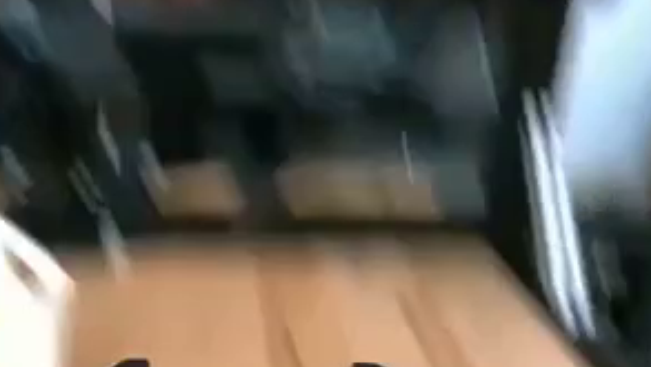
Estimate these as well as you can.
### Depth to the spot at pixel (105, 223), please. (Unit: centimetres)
~57.0 centimetres

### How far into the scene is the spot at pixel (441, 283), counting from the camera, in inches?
~22.1 inches

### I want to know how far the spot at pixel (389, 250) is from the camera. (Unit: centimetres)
~61.8 centimetres

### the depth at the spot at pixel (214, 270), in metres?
~0.553 metres

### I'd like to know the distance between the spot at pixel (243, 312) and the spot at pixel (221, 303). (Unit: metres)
~0.019 metres

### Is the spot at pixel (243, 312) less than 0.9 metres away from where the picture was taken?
Yep

